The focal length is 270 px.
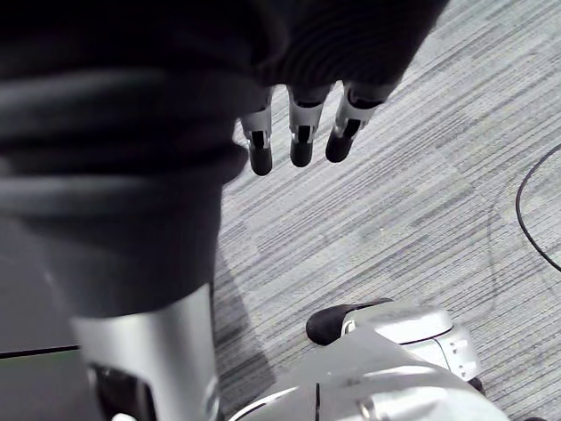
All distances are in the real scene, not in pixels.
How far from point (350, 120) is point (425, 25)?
71 millimetres

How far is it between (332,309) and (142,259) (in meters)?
0.578

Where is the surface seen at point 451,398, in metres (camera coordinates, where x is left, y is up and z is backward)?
(-0.079, -0.088, -0.124)

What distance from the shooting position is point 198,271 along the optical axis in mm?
70

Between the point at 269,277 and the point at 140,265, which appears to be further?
the point at 269,277

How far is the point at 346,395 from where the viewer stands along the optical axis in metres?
0.136

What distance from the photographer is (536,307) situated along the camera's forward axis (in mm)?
516

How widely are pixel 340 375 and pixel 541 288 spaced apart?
0.587m

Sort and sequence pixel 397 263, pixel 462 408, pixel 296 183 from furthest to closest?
pixel 296 183 → pixel 397 263 → pixel 462 408

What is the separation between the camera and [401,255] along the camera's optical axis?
60.4cm

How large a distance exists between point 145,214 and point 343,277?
2.000 feet

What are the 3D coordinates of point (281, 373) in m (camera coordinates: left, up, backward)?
(-0.001, -0.367, -0.594)

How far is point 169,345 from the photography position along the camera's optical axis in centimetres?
6.8

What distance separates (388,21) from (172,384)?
10.5 cm

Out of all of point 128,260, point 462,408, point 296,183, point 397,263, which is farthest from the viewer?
point 296,183

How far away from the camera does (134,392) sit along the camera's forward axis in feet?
0.224

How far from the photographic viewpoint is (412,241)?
1.988 ft

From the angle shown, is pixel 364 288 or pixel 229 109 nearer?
pixel 229 109

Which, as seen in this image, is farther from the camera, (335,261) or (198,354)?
(335,261)

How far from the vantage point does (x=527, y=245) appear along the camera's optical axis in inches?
21.71

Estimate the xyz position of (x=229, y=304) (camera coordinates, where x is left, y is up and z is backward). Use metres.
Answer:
(0.130, -0.240, -0.673)

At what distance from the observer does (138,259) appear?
0.060 meters

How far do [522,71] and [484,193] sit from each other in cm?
31.7
